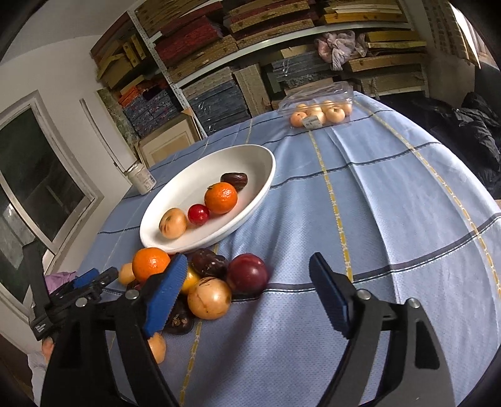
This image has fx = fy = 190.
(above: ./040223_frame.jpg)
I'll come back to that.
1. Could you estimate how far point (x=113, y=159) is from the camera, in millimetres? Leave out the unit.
1298
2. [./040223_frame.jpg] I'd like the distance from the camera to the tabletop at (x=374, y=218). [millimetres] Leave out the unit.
171
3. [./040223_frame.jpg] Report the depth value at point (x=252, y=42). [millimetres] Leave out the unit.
899
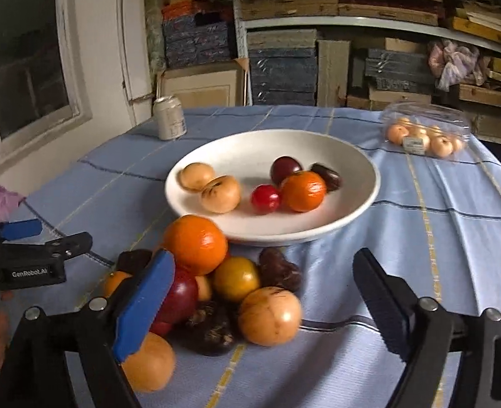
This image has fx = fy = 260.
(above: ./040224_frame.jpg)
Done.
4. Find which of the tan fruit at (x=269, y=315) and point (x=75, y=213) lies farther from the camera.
point (x=75, y=213)
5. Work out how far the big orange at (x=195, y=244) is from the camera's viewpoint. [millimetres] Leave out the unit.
173
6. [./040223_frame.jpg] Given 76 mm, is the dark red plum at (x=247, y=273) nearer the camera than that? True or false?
false
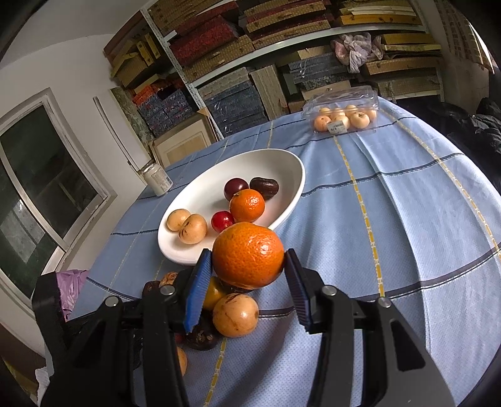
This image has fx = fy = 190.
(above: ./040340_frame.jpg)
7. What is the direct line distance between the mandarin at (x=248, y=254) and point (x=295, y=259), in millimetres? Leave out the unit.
26
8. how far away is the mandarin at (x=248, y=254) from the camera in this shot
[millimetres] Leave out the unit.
105
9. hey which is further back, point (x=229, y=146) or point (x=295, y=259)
point (x=229, y=146)
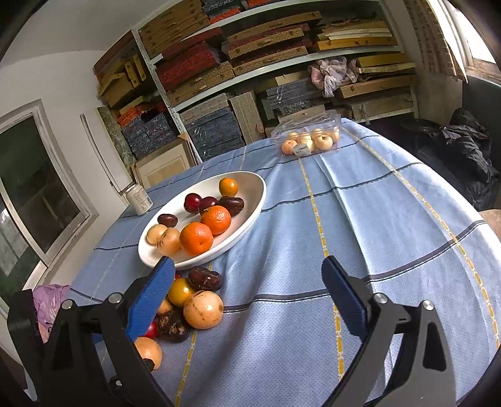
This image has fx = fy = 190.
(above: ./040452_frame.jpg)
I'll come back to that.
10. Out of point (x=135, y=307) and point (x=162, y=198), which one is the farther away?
point (x=162, y=198)
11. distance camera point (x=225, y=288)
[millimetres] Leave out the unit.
216
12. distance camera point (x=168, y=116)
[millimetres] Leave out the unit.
1367
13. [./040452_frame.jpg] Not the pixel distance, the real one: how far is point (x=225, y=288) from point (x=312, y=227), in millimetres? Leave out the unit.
134
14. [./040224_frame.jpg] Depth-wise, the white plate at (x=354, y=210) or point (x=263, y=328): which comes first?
point (x=263, y=328)
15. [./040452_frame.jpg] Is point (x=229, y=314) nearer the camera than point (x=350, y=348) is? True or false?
false
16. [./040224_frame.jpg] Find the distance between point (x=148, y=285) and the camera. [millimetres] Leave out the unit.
88
